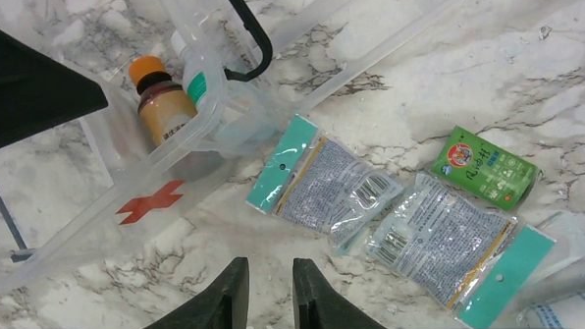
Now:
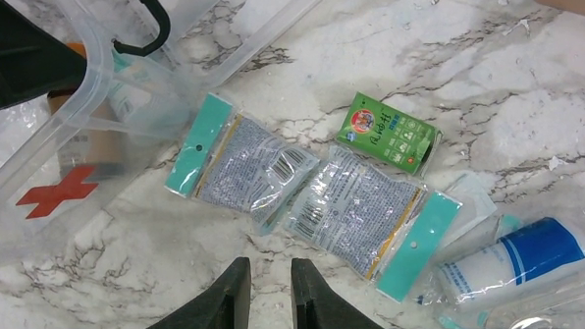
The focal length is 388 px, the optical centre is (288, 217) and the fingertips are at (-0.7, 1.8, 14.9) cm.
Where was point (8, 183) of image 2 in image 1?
[120, 197]
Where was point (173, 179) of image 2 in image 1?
[254, 195]
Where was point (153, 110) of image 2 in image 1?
[243, 129]
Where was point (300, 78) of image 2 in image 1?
[394, 105]
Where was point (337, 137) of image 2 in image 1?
[430, 168]
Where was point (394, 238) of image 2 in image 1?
[479, 269]
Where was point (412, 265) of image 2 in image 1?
[497, 299]
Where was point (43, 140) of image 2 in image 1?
[159, 161]
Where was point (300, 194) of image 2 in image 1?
[384, 220]
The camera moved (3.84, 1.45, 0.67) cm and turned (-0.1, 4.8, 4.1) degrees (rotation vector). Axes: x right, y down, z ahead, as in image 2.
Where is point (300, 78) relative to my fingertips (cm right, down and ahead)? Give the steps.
Match in image 1: (394, 105)
Lens distortion: small
Corrected for the turn = (394, 105) rotated by (0.1, -4.8, -4.1) degrees = (352, 100)
Parallax in x = 352 - 300 = 52 px
Pixels from centre = 352 - 288 = 64 px
Depth = (focal length · move right - pixels from centre · move ahead) / parallax = (388 · 3.84 - 64 · 0.67) / 52 = (1489.92 - 42.88) / 52 = 1447.04 / 52 = 27.8 cm
Right of the camera = (x - centre x) · depth / focal length = (300 - 288) · 27.8 / 388 = 0.9 cm
Down from the camera = (y - centre y) · depth / focal length = (78 - 217) · 27.8 / 388 = -10.0 cm
Offset = (right, down, depth) - fingertips = (0.9, -10.0, 27.8) - (-0.7, 1.8, 14.9) = (1.6, -11.8, 12.9) cm
Is that point where the fingertips would close? no
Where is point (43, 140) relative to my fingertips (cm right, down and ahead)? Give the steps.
Match in image 1: (159, 161)
Lens distortion: small
Corrected for the turn = (159, 161) rotated by (0.1, -4.8, -4.1) degrees = (118, 169)
Parallax in x = 118 - 43 = 75 px
Pixels from centre = 118 - 288 = -170 px
Depth = (focal length · move right - pixels from centre · move ahead) / parallax = (388 · 3.84 - (-170) · 0.67) / 75 = (1489.92 - (-113.9)) / 75 = 1603.82 / 75 = 21.4 cm
Right of the camera ≈ -13.7 cm
Down from the camera ≈ -4.3 cm
Offset = (right, down, depth) - fingertips = (-13.7, -4.3, 21.4) - (-0.7, 1.8, 14.9) = (-13.0, -6.1, 6.5) cm
Is that point where the fingertips would close? no
